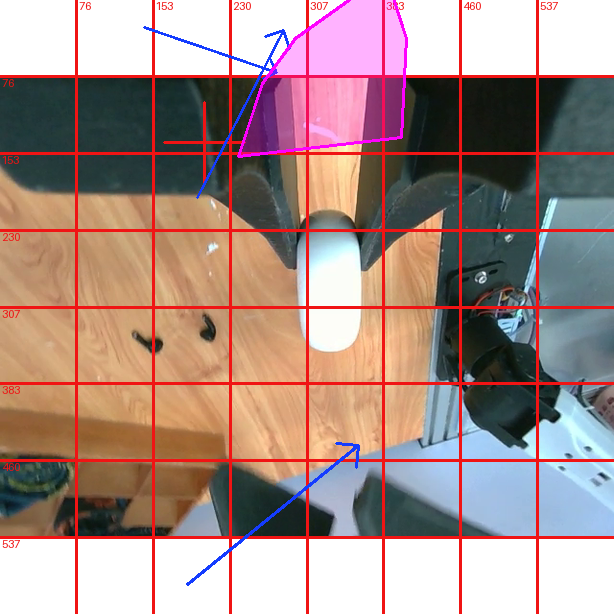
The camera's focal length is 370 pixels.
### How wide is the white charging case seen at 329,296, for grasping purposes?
20mm

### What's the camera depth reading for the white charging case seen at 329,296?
113mm

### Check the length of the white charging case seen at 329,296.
46mm

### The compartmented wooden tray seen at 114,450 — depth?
430mm

